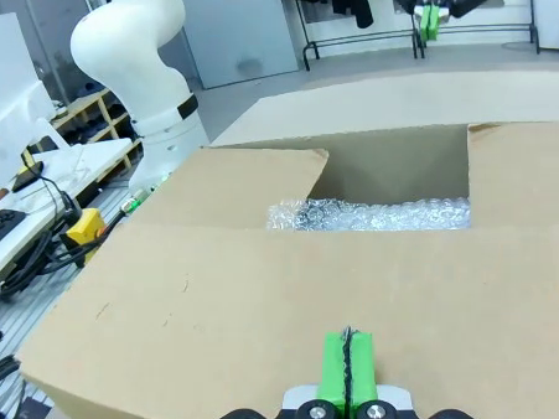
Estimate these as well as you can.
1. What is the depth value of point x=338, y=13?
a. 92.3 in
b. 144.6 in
b
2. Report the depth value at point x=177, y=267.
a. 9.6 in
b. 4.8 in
a
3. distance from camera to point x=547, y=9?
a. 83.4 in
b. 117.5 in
b
